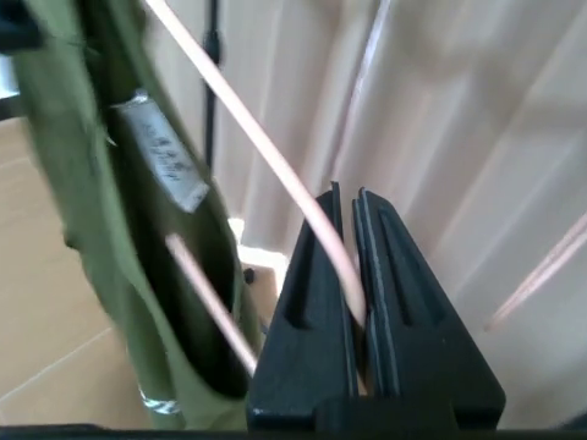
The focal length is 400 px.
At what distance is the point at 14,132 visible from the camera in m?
1.594

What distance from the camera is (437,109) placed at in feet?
2.390

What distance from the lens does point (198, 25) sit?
97.1 cm

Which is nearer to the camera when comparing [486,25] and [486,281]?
[486,25]

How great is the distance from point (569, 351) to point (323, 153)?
0.725 m

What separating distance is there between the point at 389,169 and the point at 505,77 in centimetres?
30.5

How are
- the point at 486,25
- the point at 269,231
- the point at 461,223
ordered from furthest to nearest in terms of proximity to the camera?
the point at 269,231 → the point at 461,223 → the point at 486,25

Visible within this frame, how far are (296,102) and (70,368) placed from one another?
908mm

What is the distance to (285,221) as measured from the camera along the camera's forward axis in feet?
3.929

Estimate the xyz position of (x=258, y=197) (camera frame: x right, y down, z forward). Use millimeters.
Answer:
(-102, -67, 1193)

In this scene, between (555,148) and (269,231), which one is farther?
(269,231)

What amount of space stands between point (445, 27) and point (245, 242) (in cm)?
96.1

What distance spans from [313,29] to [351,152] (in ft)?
0.889

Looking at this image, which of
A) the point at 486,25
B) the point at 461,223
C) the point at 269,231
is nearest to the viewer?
the point at 486,25

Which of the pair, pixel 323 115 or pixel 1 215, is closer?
pixel 323 115

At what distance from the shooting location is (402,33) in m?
0.684

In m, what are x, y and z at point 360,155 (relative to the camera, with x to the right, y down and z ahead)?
(0.152, -0.146, 0.904)

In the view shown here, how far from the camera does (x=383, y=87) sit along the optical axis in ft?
2.520

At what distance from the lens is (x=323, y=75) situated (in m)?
0.828

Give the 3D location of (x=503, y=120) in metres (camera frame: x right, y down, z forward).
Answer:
(0.363, -0.173, 0.668)

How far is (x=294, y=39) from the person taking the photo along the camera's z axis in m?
0.819

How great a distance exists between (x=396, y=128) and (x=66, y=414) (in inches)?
41.24

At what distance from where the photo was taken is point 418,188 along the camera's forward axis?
0.862 m
